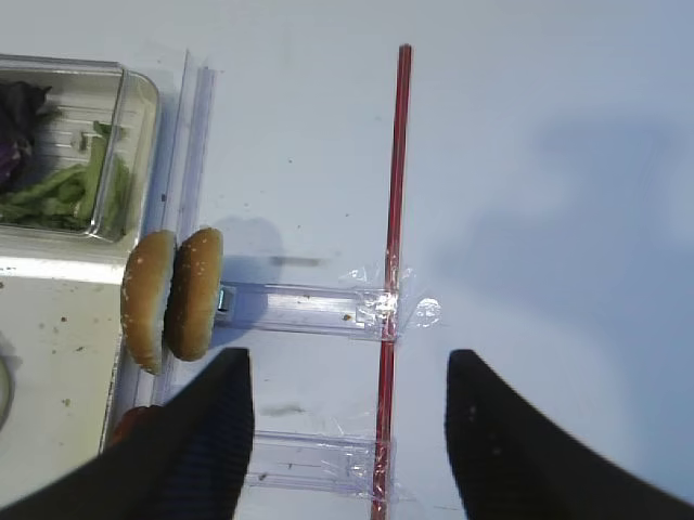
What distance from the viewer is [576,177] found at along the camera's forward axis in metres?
0.420

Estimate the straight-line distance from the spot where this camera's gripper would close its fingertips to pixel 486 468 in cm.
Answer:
3.8

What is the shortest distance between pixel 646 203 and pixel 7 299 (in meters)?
0.503

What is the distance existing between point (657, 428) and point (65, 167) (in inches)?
19.46

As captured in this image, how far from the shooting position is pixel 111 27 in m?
0.466

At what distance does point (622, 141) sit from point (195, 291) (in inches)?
13.62

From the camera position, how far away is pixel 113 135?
40.0 centimetres

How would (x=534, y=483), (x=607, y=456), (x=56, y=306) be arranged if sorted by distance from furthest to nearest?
(x=56, y=306), (x=607, y=456), (x=534, y=483)

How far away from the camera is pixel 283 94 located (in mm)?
447

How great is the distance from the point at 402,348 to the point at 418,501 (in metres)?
0.105

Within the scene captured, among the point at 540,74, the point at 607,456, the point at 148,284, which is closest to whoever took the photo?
the point at 148,284

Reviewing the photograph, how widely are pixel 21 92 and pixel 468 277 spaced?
1.254 ft

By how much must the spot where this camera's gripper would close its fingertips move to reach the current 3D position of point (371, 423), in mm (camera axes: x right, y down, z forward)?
(16, 98, 268)

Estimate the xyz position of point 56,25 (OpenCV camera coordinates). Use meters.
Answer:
(-0.257, -0.192, 0.469)

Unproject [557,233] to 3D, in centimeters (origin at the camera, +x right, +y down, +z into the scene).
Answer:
(16.1, -0.8, 41.2)

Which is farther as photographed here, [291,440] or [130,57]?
[130,57]

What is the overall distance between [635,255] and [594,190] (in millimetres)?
58

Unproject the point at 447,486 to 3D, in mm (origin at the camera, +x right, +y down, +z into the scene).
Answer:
(69, 172, 376)

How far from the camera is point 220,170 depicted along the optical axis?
0.435 meters

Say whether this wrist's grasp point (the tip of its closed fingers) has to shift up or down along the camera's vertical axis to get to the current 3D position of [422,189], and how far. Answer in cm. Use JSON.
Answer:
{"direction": "up", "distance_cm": 7.7}

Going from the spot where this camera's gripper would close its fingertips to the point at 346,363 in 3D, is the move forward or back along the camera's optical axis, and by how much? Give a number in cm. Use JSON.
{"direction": "forward", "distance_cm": 27.8}

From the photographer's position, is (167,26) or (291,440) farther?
(167,26)

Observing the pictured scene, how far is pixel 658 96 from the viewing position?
43.1 cm

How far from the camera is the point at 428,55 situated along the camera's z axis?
449mm

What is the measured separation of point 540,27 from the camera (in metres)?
0.450

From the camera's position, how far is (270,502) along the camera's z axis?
0.378 meters

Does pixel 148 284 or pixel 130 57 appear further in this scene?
pixel 130 57
